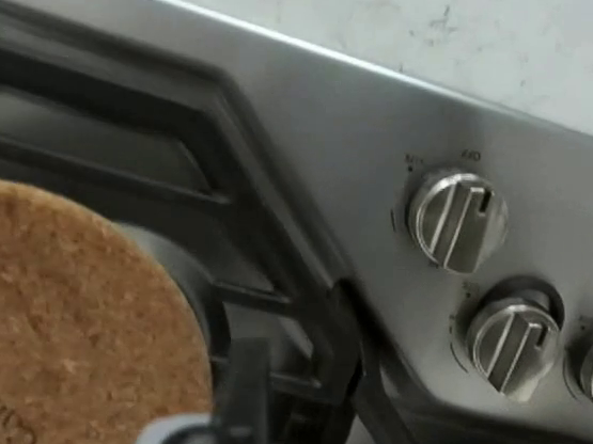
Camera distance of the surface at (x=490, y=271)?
The camera is 37.2 centimetres from the surface at (x=490, y=271).
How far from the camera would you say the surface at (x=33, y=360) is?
About 32.3 centimetres from the camera.
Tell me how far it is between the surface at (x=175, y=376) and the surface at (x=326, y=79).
I'd say 14.3 centimetres.
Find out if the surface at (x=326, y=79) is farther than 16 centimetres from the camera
Yes.
